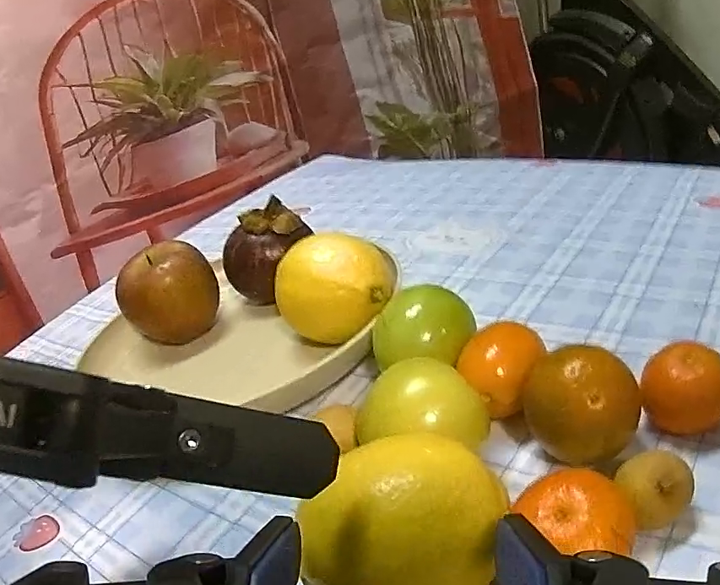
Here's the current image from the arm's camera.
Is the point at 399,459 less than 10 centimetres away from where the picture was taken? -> No
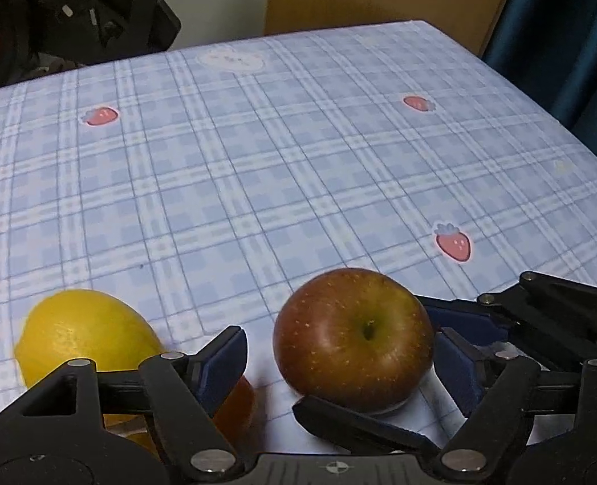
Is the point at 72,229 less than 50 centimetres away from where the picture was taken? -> Yes
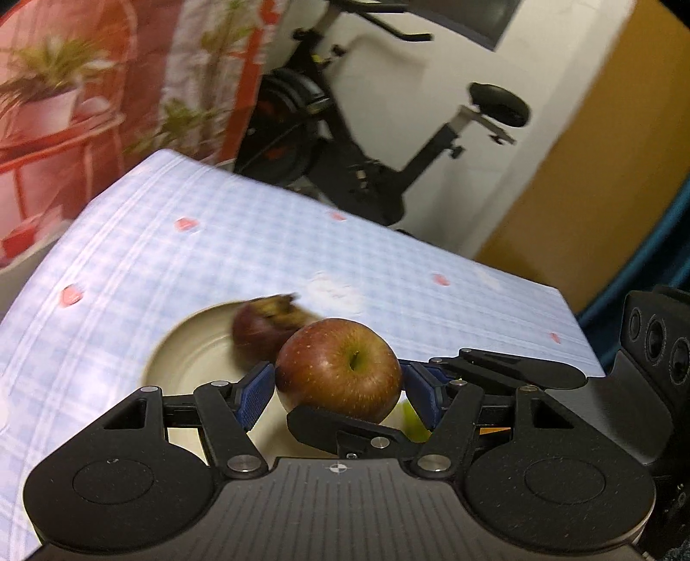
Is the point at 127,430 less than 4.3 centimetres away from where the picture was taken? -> No
